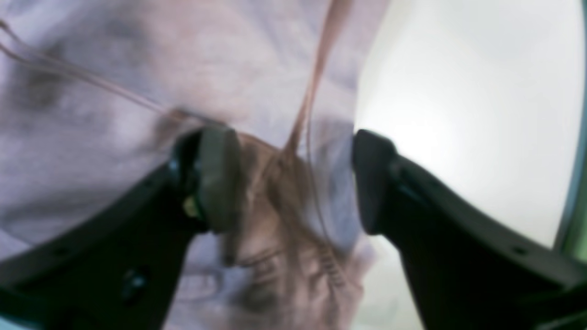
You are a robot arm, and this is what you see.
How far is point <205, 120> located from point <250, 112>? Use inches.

0.7

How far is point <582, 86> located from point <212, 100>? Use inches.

6.5

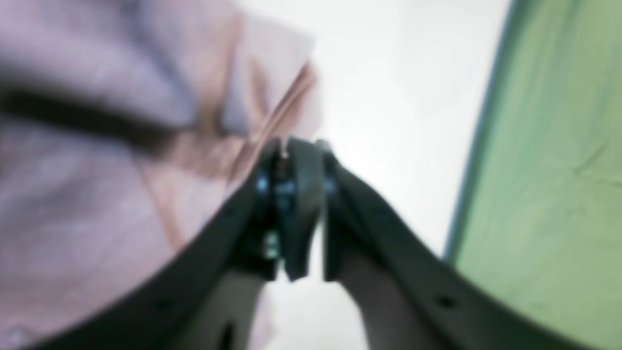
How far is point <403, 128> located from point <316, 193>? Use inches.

5.6

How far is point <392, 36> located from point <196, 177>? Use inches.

5.4

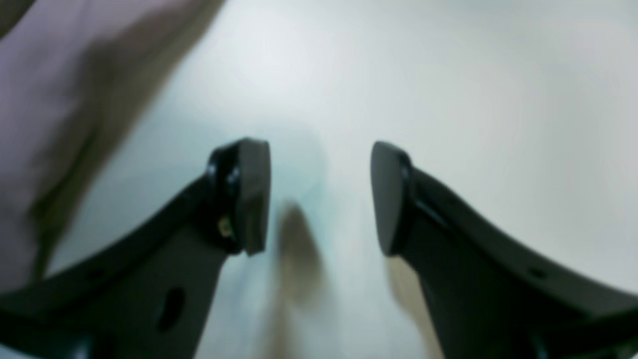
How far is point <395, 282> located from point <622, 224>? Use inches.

5.1

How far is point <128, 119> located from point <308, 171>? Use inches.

4.2

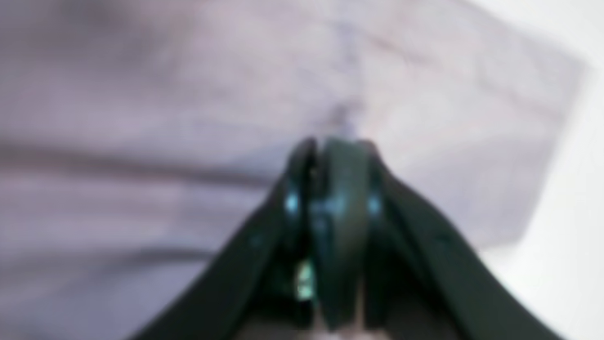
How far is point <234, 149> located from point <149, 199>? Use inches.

0.9

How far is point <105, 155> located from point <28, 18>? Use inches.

1.2

